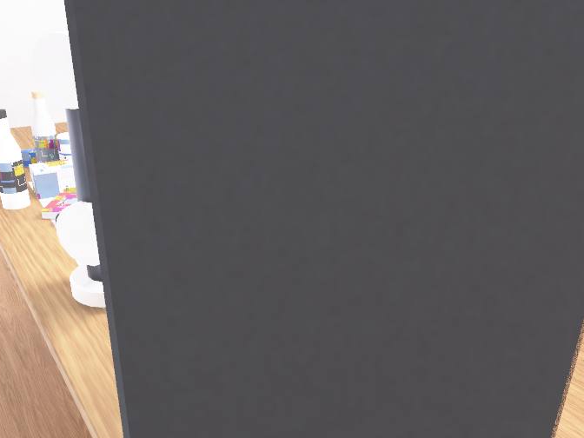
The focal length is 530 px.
d(the box at x=52, y=178, the point at x=35, y=101) (m) ... 0.25
sensor-to-point at x=66, y=264 distance (m) ... 1.03
the bottle at x=8, y=164 ↔ the point at x=54, y=184 distance (m) ... 0.13
spatial distance the point at x=23, y=198 to the point at x=177, y=164 (m) ... 1.06
est. distance the point at x=35, y=192 to the point at x=66, y=264 (m) ... 0.43
estimated depth of the box at x=52, y=178 (m) ... 1.33
distance from camera to the bottle at x=8, y=164 (m) ... 1.23
